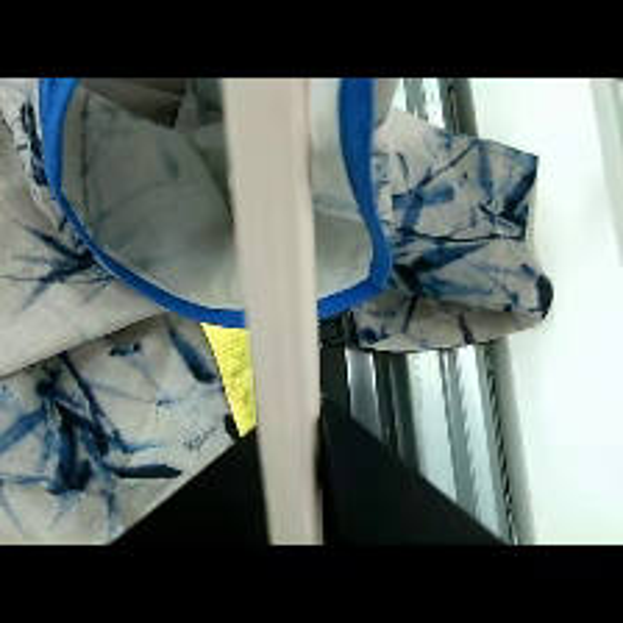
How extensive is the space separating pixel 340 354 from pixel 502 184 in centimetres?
9.9

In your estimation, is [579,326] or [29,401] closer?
[29,401]

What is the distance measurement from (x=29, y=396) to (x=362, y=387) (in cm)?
12.8

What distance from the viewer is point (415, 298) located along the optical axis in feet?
0.88

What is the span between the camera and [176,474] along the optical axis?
0.22 meters

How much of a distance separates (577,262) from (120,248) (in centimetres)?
19.8

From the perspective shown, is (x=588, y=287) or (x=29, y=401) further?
(x=588, y=287)

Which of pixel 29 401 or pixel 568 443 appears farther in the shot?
pixel 568 443

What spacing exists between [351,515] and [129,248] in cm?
16.7

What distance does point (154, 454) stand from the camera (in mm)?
221

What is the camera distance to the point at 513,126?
0.30m

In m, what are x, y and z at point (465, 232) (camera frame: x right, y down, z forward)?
(0.068, -0.035, 0.259)

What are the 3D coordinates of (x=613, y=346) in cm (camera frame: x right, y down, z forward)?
(14.2, 1.0, 29.4)

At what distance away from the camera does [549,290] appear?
0.871ft

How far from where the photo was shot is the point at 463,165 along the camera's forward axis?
0.28 metres

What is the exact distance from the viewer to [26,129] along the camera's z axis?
20.5 centimetres

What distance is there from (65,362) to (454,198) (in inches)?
6.26

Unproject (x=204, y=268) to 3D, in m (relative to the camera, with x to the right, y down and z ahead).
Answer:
(-0.030, -0.019, 0.232)

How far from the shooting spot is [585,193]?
30.1 cm

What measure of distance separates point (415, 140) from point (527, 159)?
5.8 centimetres

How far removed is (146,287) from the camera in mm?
221
